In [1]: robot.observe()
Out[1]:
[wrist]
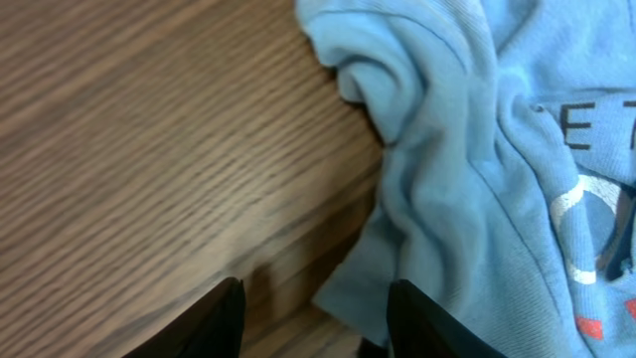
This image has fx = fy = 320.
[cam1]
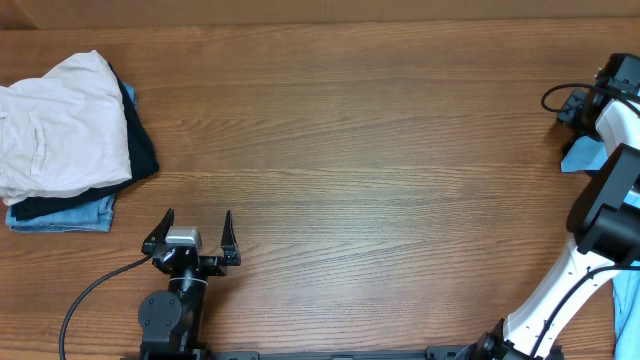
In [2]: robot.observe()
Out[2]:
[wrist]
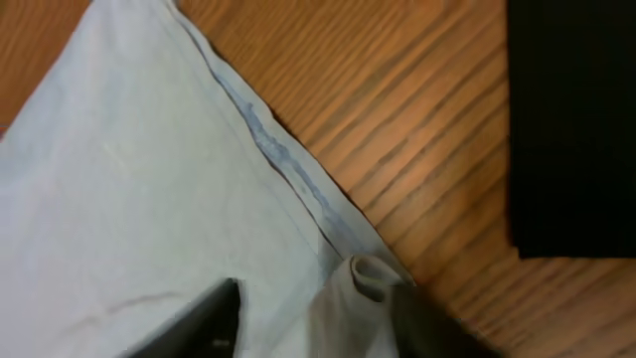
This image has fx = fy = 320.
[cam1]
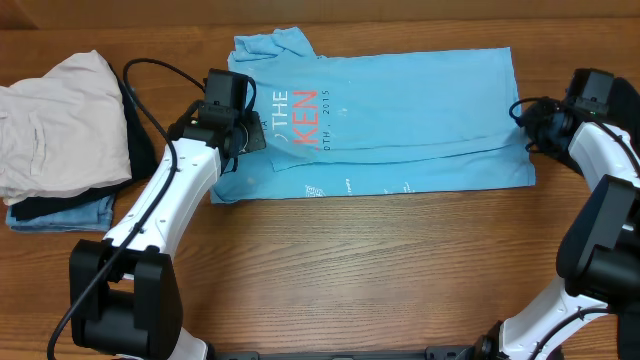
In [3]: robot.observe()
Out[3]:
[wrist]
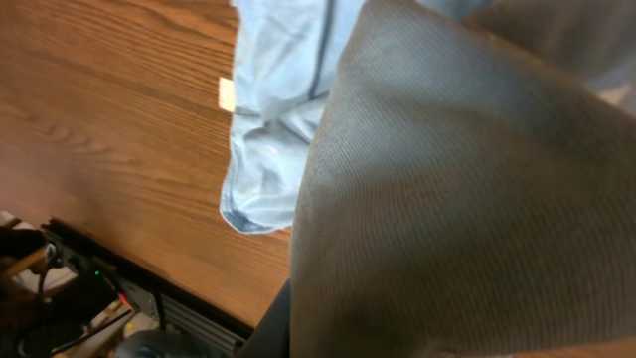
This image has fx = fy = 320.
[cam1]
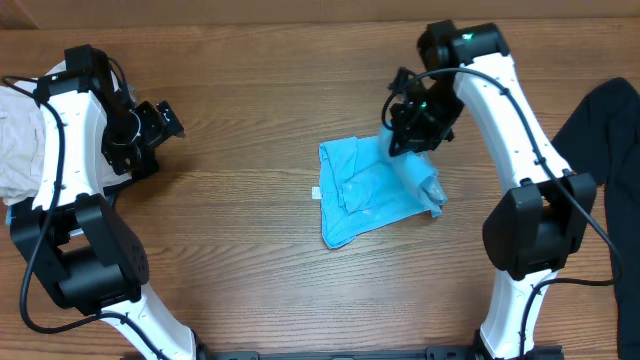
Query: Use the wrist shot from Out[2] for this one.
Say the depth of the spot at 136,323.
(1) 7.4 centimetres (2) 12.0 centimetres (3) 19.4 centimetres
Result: (3)
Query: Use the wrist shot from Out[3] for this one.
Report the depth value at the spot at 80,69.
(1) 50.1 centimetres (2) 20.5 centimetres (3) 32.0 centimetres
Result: (3)
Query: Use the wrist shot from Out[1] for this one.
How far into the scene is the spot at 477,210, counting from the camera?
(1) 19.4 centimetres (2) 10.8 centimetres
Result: (2)
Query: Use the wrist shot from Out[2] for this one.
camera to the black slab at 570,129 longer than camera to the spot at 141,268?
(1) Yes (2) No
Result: (2)
